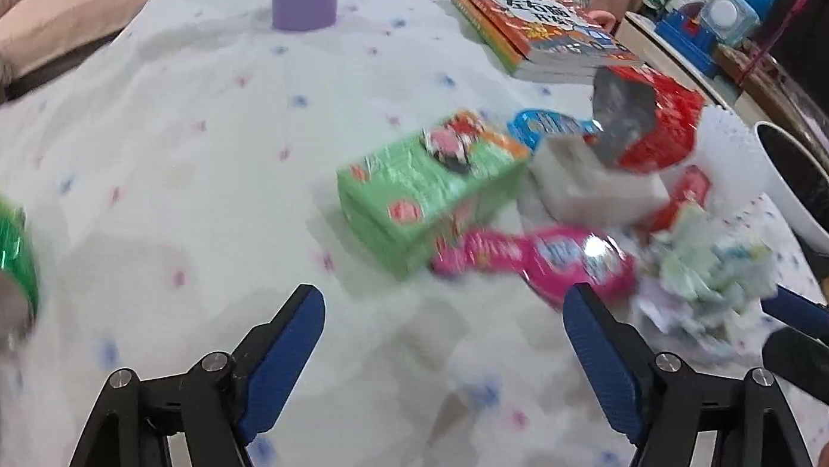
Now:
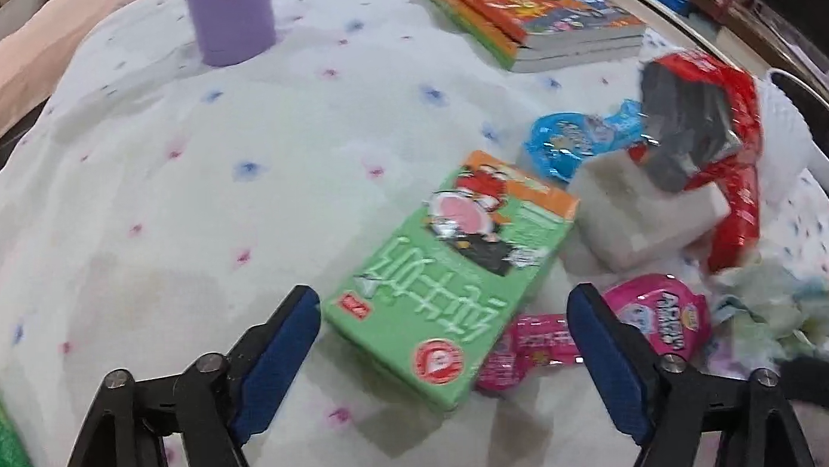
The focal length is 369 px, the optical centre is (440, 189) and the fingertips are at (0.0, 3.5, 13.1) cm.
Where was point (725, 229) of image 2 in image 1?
[664, 214]
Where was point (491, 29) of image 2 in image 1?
[504, 42]
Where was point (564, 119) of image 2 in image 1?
[544, 113]
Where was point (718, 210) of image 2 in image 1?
[656, 194]
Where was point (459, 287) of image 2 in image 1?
[433, 179]
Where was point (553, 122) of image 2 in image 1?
[534, 114]
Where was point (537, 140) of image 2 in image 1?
[518, 122]
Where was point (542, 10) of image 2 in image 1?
[550, 35]
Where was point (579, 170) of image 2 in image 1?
[541, 141]
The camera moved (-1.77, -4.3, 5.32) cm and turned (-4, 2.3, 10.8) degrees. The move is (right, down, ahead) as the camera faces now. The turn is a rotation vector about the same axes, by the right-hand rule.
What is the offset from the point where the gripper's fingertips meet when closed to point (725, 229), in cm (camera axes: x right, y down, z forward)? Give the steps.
Match in image 1: (664, 214)
Lens distortion: too large to triangulate
Estimated depth ≈ 14.4 cm
Right of the camera ≈ 14.4 cm
Down from the camera ≈ 2.0 cm
Offset = (right, down, depth) - fingertips = (14.4, 2.0, 14.4) - (0.0, 3.5, 13.1) = (14.4, -1.5, 1.3) cm
Would the fingertips close on that exact spot? no
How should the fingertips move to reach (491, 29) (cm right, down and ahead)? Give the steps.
Match in image 1: (504, 42)
Lens distortion: small
Corrected for the turn = (504, 42) rotated by (4, -2.3, -10.8) degrees = (459, 4)
Disparity in x = 459 - 491 = -32 px
Pixels from centre = 459 - 440 = 19 px
Depth = (focal length · move right - pixels from centre · move ahead) / disparity = (369 · (-1.77) - 19 · 5.32) / (-32) = (-653.13 - 101.08) / (-32) = -754.21 / (-32) = 23.6 cm
Right of the camera ≈ 3.5 cm
Down from the camera ≈ -11.1 cm
Offset = (right, down, depth) - fingertips = (3.5, -11.1, 23.6) - (0.0, 3.5, 13.1) = (3.5, -14.6, 10.5) cm
Would the fingertips close on that exact spot? no
